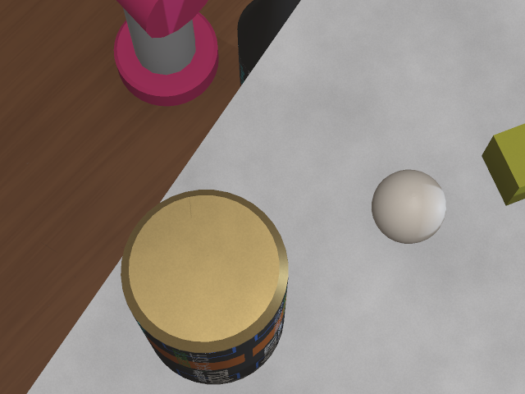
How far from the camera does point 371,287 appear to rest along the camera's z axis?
56.3 centimetres

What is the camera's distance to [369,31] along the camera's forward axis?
610 mm

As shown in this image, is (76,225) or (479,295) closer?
(479,295)

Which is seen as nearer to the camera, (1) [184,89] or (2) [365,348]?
(2) [365,348]

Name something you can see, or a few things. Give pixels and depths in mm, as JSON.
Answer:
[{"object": "can", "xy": [207, 284], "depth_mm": 451}]

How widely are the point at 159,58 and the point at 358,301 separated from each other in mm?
581

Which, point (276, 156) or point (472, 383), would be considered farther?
point (276, 156)

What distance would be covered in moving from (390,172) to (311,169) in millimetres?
45

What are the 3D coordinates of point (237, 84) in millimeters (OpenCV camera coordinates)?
(-28, -125, 1154)

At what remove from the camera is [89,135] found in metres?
1.136

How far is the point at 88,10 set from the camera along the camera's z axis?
118.3 cm

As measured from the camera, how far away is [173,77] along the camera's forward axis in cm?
111.9

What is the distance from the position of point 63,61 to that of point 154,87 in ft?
0.400

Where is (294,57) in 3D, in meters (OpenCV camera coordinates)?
(0.018, -0.081, 0.605)

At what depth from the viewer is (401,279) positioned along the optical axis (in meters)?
0.564

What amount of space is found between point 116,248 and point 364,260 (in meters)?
0.570

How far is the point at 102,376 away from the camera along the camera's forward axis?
548mm

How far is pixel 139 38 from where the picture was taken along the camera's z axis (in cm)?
105.4
